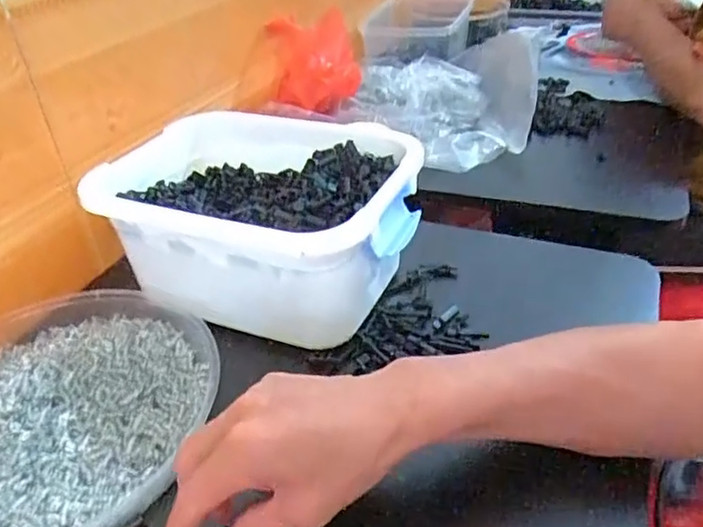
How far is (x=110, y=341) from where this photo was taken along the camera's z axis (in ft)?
1.498

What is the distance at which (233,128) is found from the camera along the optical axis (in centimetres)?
58.2

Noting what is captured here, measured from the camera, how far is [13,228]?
493mm

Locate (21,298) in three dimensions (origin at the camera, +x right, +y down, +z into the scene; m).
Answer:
(-0.280, 0.030, 0.507)

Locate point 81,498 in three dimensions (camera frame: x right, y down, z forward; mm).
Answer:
(-164, 143, 365)

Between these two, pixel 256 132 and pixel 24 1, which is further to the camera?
pixel 256 132

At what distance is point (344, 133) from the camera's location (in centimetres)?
53.8

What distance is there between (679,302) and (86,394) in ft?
2.770

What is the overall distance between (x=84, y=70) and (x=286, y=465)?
0.414 m

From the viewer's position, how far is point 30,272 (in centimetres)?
50.9

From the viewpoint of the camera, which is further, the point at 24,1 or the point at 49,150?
the point at 49,150

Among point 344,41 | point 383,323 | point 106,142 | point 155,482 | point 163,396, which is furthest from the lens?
point 344,41

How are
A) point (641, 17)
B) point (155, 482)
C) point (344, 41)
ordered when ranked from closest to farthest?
point (155, 482) < point (344, 41) < point (641, 17)

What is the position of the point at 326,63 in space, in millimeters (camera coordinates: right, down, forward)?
(-32, -264, 789)

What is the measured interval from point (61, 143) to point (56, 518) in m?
0.321

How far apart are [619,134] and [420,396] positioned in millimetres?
623

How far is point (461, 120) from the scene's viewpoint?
2.645 feet

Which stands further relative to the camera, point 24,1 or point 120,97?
point 120,97

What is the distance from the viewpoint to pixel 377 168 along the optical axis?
517 mm

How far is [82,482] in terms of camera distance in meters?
0.376

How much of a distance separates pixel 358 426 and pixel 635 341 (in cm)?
18.5

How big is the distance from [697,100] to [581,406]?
1.981 ft

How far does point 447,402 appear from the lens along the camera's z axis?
32.5cm
